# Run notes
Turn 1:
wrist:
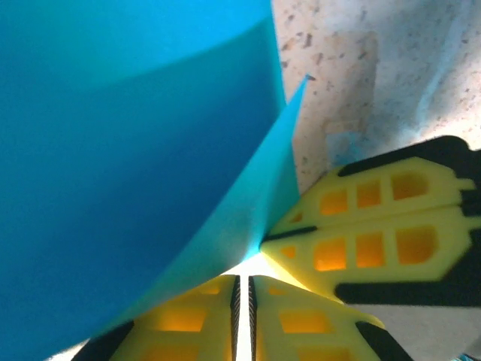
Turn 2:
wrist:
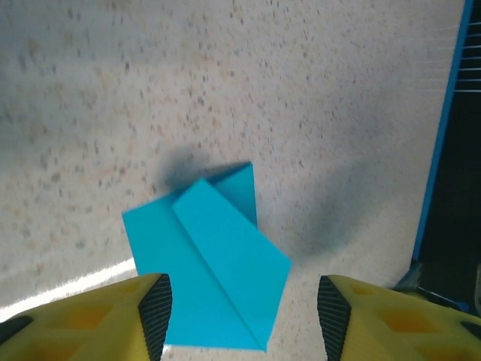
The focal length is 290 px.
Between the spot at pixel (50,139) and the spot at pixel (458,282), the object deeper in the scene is the spot at pixel (458,282).
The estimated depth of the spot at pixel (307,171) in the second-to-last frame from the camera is 103 mm.
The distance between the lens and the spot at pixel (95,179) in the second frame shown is 138 mm.
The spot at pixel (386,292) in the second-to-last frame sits 71 mm from the camera.
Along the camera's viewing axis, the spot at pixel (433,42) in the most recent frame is 395 mm out.
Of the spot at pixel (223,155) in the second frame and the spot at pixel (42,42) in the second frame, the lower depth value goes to the spot at pixel (42,42) in the second frame.
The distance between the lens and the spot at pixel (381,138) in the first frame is 122 mm.
